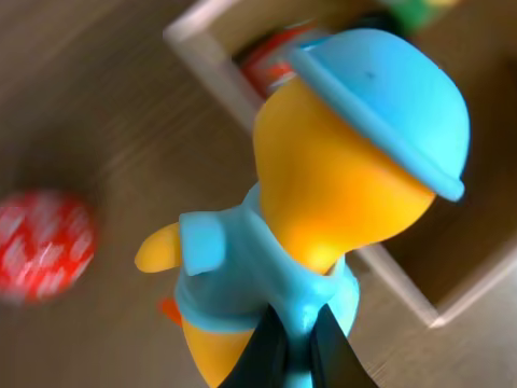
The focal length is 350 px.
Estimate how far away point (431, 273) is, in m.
0.206
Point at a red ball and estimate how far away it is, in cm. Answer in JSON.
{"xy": [33, 237], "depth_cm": 20.9}
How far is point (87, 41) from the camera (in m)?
0.263
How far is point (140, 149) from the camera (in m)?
0.267
